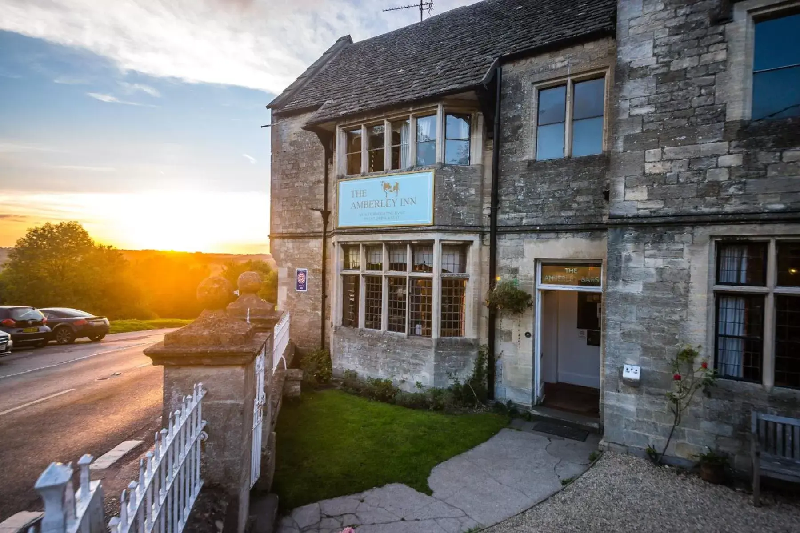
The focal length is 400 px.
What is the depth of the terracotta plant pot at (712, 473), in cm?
539.1
